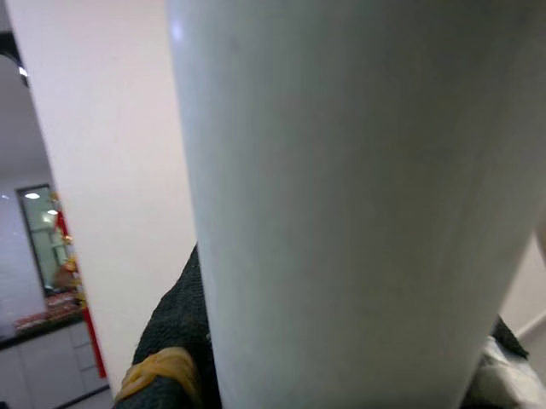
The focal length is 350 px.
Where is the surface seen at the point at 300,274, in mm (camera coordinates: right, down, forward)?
(5, 11, 52)

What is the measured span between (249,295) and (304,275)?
0.036 ft

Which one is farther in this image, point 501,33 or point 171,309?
point 171,309

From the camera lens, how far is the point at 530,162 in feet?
0.156

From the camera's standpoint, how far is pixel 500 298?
0.061 metres

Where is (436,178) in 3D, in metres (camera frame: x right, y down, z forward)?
(0.021, -0.003, 0.044)

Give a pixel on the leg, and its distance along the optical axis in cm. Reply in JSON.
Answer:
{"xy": [358, 204], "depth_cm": 4.7}

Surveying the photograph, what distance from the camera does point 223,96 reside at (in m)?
0.049

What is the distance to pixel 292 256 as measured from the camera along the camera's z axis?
0.052 m

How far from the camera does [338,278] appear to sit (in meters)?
0.051

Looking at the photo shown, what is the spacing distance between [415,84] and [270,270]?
33mm

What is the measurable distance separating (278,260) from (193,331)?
2.9cm

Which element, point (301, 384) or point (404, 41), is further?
point (301, 384)

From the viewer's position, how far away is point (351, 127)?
0.043m

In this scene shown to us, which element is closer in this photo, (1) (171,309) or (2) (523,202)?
(2) (523,202)

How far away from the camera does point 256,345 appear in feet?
0.199

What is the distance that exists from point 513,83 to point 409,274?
2.8cm

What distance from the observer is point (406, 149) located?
43 mm
